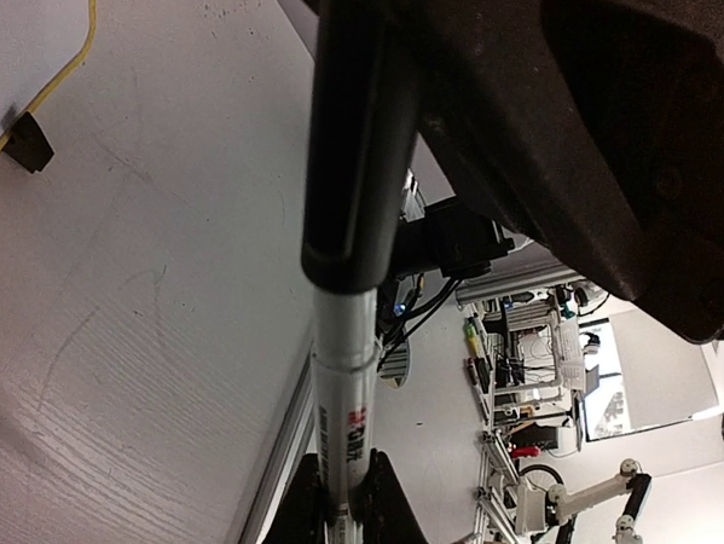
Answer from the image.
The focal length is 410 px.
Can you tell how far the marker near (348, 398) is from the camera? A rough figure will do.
6 centimetres
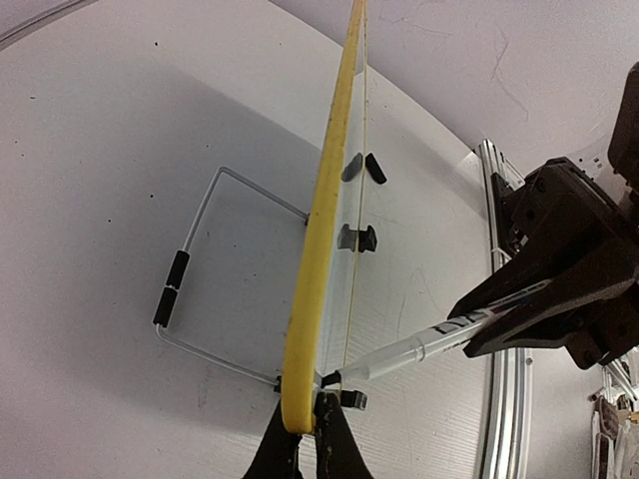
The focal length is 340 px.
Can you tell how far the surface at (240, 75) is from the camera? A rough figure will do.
38 centimetres
